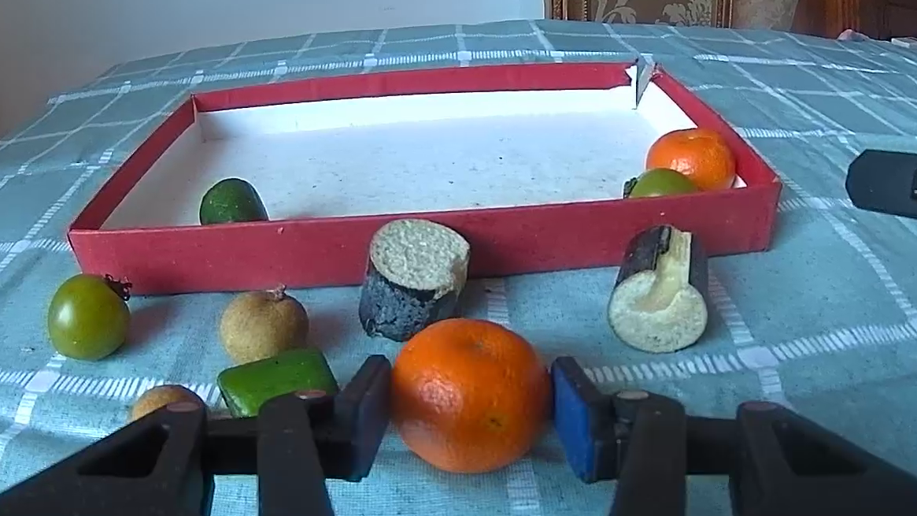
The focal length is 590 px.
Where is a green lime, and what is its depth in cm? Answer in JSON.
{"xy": [657, 180], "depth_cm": 24.2}
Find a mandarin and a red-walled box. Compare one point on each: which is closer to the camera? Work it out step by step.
Mandarin: at (470, 393), depth ~ 13.4 cm
Red-walled box: at (522, 158), depth ~ 33.4 cm
Depths: 13.4 < 33.4
Closer: mandarin
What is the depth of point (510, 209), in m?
0.216
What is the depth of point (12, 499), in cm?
5.3
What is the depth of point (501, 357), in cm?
14.0
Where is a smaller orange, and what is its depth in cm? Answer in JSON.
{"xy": [696, 154], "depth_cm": 26.2}
